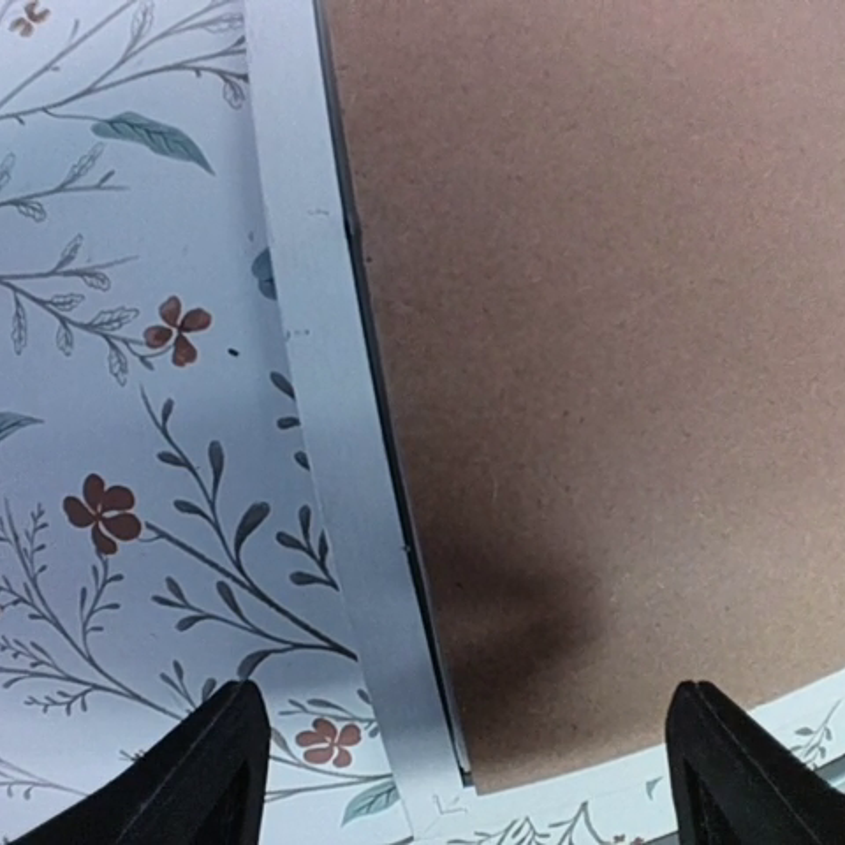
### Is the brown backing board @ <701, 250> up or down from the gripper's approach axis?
up

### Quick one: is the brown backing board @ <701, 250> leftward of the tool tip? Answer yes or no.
no

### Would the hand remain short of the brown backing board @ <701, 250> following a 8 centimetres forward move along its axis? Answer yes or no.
no

